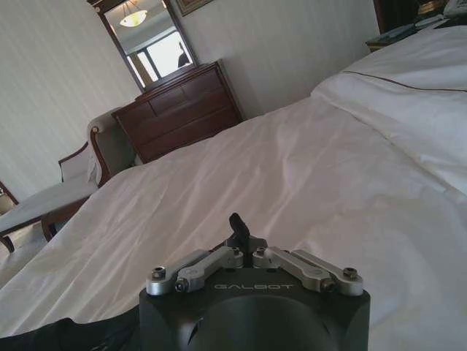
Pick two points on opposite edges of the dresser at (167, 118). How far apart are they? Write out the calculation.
Physical size ~ 112.5 cm
Opposite edges: (128, 138), (229, 89)
Size in pixels = sqrt((229 - 128)**2 + (138 - 89)**2) = 112 px
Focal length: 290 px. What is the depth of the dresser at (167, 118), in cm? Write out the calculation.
Depth = focal length * physical size / size in pixels = 290 * 112.5 / 112 = 291.3 cm
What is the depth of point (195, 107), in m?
2.734
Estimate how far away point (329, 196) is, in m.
0.520
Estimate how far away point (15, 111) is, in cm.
330.1
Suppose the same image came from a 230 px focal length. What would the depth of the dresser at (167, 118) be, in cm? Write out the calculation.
Depth = focal length * physical size / size in pixels = 230 * 112.5 / 112 = 231.0 cm
